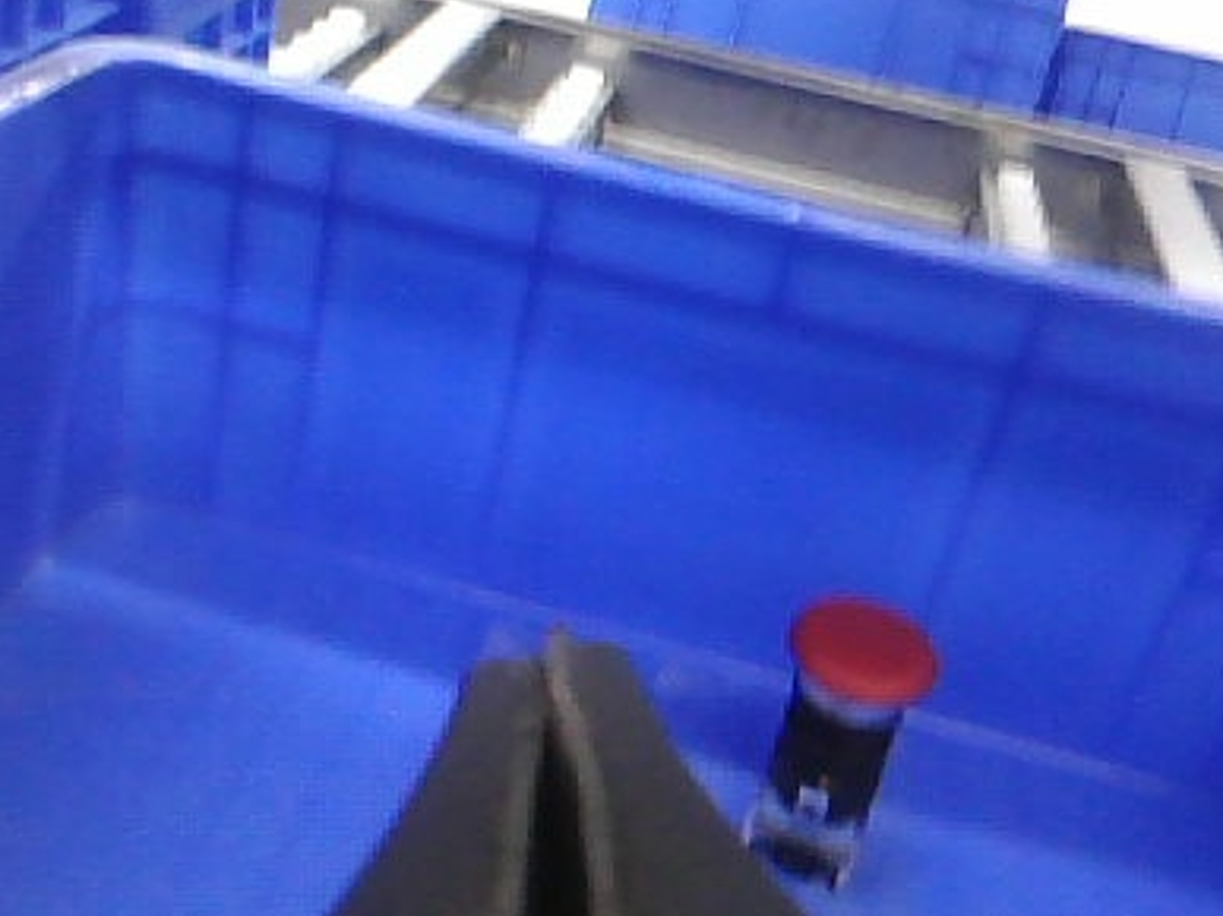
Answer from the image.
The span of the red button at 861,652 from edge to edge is 37 mm.
